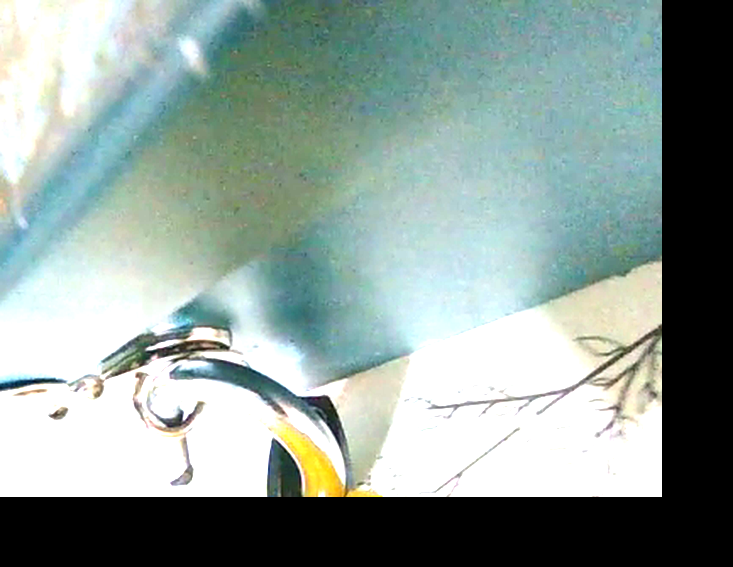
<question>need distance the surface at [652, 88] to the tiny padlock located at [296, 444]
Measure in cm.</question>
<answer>5.5 cm</answer>
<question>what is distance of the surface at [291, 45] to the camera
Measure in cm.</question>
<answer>3.7 cm</answer>
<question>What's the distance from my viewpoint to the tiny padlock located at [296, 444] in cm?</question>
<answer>8.1 cm</answer>
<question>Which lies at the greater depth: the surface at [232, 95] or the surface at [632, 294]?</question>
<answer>The surface at [632, 294]</answer>
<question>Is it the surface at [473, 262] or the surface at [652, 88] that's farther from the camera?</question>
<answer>The surface at [473, 262]</answer>
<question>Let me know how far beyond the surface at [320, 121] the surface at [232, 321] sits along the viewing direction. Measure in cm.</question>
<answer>3.3 cm</answer>
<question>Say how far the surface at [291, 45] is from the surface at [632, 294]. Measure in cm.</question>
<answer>6.5 cm</answer>
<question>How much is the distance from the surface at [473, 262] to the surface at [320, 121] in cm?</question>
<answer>3.5 cm</answer>
